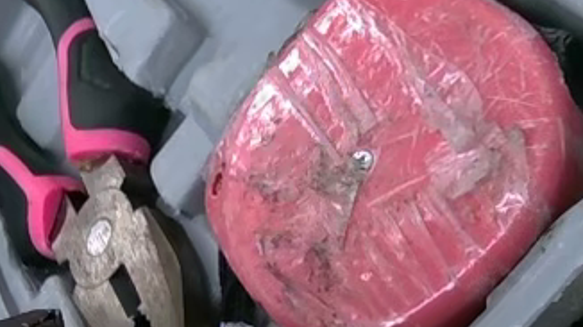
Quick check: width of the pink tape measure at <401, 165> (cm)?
About 5.3 cm.
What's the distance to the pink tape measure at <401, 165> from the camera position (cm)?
I'd say 9.5 cm.
